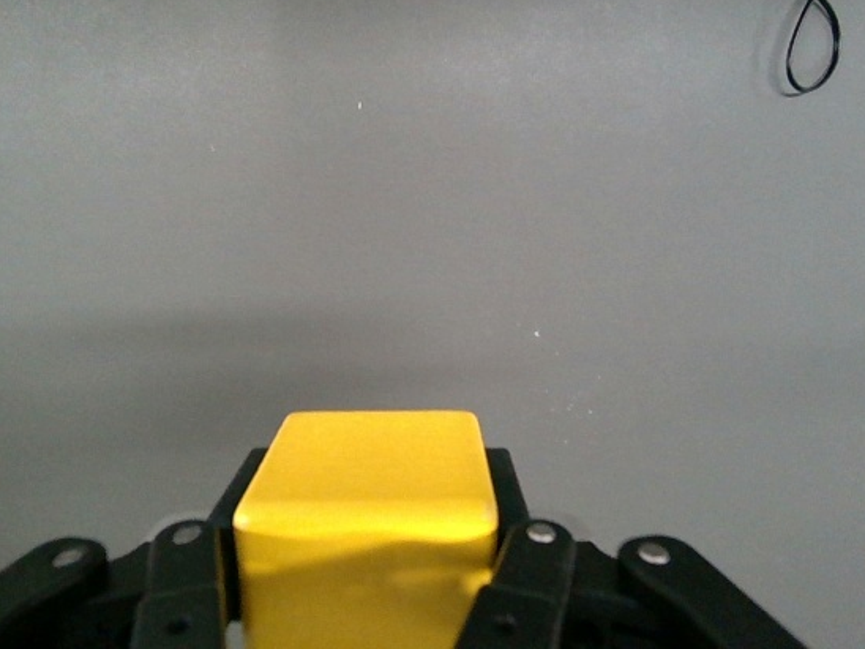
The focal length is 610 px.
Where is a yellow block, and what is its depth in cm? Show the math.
Position in the image: (365, 515)
Edges: (235, 529), (496, 529)
Apparent size = 496 - 235 = 261 px
Actual size ≈ 4.9 cm
Depth = focal length · actual size / apparent size = 610 · 4.9 / 261 = 11.5 cm
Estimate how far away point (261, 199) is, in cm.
48.9
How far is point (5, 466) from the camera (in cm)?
54.2
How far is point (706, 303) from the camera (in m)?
0.503
